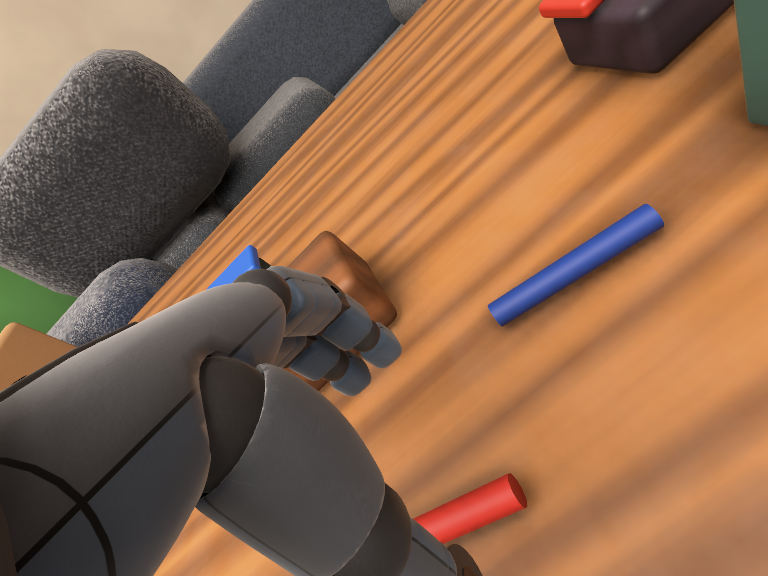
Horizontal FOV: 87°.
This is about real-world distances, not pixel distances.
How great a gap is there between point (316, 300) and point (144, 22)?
2220 mm

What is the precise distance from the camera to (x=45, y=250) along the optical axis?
1045 millimetres

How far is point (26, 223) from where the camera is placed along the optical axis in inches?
39.48

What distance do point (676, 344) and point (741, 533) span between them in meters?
0.075

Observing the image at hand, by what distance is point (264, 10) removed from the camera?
1423 mm

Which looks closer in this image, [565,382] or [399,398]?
[565,382]

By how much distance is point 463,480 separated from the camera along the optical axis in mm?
215

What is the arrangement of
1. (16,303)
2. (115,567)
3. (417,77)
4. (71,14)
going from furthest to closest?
(71,14) → (16,303) → (417,77) → (115,567)

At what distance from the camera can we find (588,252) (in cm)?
22.3

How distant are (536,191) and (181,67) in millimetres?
2110

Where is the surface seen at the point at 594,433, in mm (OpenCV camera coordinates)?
(97, 67, 188)

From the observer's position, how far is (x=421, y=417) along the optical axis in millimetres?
254

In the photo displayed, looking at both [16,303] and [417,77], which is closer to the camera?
[417,77]

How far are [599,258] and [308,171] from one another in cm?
49.7

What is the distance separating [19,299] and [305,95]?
48.56 inches

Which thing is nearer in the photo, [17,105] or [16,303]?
[16,303]

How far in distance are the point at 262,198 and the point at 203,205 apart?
70.6cm

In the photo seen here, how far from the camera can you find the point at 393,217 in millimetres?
400

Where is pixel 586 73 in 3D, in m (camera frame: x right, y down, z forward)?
(0.164, -0.174, 0.329)

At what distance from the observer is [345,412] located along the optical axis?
298 mm

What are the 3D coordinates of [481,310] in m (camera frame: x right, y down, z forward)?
(0.064, 0.015, 0.268)

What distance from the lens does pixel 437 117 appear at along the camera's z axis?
0.452 metres

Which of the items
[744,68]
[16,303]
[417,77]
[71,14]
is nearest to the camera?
[744,68]
